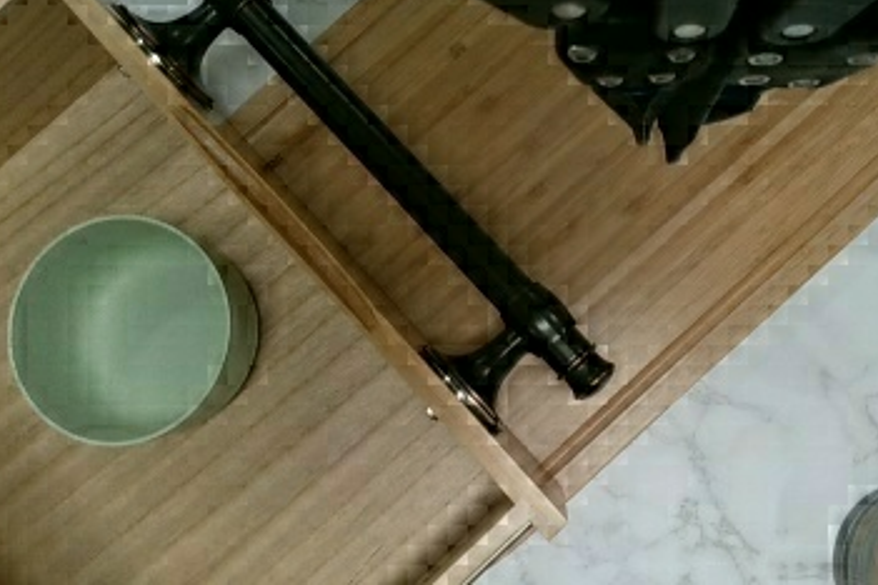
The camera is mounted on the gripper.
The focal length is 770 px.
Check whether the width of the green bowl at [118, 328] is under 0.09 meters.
nope
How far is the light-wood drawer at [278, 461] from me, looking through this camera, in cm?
roughly 42 centimeters
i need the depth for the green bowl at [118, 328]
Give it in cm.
roughly 42 centimeters
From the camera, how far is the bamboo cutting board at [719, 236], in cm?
roughly 44 centimeters
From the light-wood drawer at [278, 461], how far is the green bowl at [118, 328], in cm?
roughly 11 centimeters
